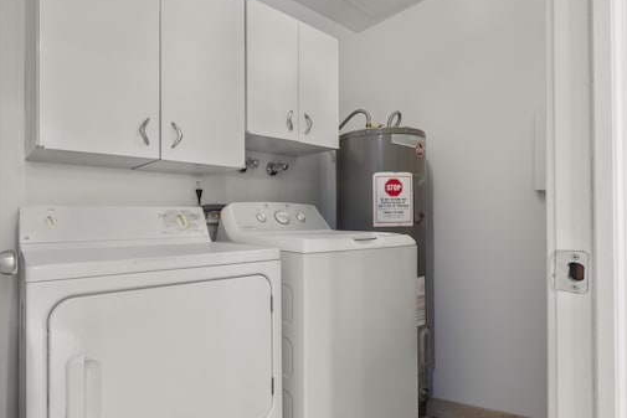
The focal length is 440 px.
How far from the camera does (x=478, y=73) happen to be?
2.49m

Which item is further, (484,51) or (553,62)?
(484,51)

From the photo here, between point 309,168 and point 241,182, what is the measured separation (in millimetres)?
617

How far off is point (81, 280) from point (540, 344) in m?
2.13

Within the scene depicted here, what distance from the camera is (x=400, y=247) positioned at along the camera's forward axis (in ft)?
6.68

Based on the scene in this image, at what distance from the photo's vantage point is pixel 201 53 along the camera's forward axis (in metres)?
1.81

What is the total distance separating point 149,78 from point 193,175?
61 centimetres

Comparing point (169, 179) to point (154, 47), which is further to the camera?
point (169, 179)

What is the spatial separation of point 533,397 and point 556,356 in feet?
6.53

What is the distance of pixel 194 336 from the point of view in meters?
1.35

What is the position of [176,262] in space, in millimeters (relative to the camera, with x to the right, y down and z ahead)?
(-424, 166, 1326)

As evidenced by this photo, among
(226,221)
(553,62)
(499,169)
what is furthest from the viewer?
(499,169)

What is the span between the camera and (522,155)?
2344 millimetres

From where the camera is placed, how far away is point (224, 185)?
229 centimetres

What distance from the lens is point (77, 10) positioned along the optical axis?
1.46 meters

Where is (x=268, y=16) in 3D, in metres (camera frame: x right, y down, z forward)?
(-0.22, -0.92, 2.09)

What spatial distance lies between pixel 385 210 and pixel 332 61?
862mm

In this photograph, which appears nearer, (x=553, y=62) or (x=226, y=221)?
(x=553, y=62)

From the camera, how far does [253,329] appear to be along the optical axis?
1.52 m

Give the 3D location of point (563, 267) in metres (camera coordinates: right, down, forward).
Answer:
(0.33, 0.08, 0.60)

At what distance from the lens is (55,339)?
1088mm

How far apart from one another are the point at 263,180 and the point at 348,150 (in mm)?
510

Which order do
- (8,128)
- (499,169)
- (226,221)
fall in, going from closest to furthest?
(8,128) < (226,221) < (499,169)
